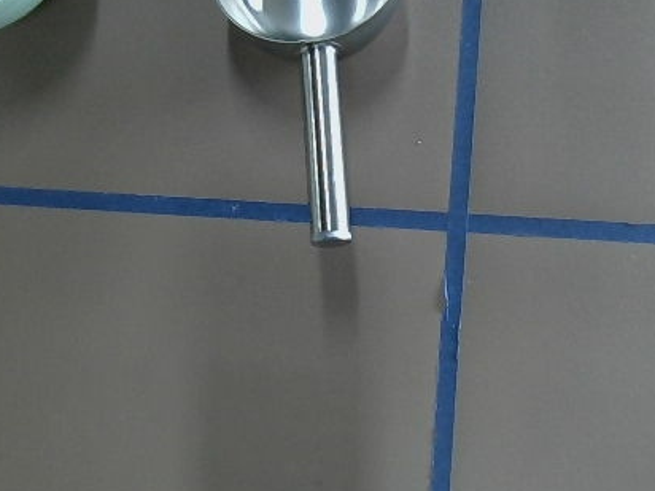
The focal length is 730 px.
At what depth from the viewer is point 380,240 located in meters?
0.383

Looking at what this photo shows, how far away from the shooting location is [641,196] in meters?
0.365

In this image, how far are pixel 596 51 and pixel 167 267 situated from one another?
0.253 meters

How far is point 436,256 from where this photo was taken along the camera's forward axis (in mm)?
378

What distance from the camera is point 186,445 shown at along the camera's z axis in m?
0.391

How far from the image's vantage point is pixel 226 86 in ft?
1.318

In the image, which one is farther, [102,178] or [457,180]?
[102,178]

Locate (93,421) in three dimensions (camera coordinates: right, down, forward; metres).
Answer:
(-0.123, 0.093, 0.399)

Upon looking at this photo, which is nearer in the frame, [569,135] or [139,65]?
[569,135]

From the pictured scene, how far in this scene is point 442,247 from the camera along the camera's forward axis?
378mm

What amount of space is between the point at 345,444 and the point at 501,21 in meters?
0.236

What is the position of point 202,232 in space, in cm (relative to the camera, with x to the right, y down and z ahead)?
(-6.6, -0.7, 39.8)

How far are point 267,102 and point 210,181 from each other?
52 millimetres

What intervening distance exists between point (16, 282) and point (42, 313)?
23mm

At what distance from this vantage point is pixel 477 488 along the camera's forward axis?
367 mm

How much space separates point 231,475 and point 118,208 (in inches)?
6.04

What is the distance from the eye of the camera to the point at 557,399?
36.4cm

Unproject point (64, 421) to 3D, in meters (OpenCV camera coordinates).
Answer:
(-0.138, 0.093, 0.401)

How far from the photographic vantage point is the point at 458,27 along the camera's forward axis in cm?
38.5

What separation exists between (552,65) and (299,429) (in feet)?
0.757

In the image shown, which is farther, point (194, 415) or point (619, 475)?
point (194, 415)
